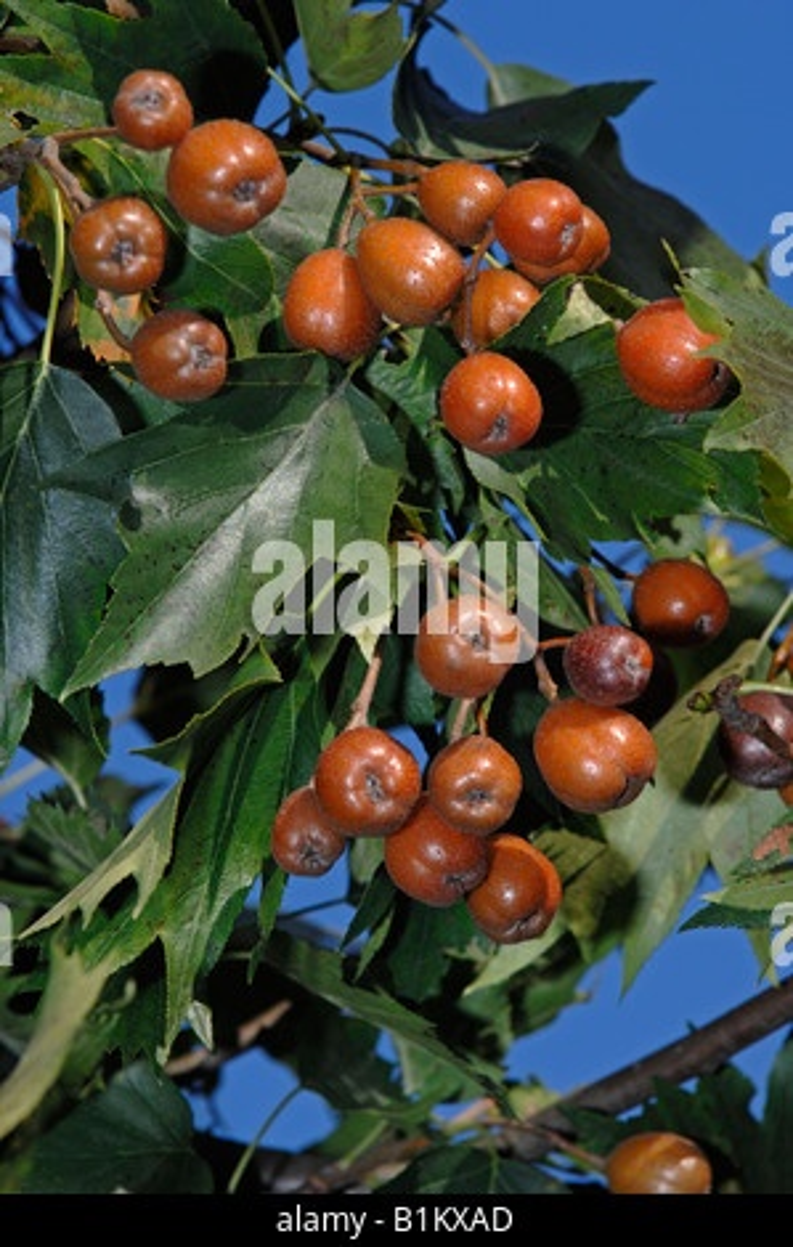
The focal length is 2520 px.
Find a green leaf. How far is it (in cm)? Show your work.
Location: (224, 839)
Edge pixels: (165, 1041), (303, 669)
Apparent span = sqrt((303 - 165)**2 + (1041 - 669)**2) = 397 px
Actual span ~ 5.5 cm
Depth = focal length * actual span / apparent span = 2520 * 5.5 / 397 = 34.9 cm
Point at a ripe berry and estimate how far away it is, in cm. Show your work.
Location: (226, 176)
Edge pixels: (168, 179), (285, 173)
Apparent span = sqrt((285 - 168)**2 + (179 - 173)**2) = 117 px
Actual span ~ 1.5 cm
Depth = focal length * actual span / apparent span = 2520 * 1.5 / 117 = 32.3 cm
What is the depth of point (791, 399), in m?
0.330
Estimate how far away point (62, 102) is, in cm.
33.4
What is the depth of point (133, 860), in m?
0.348
